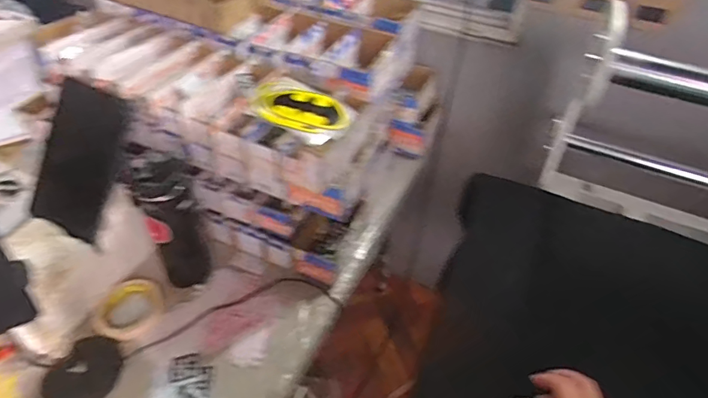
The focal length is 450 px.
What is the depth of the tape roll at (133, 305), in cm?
74.5
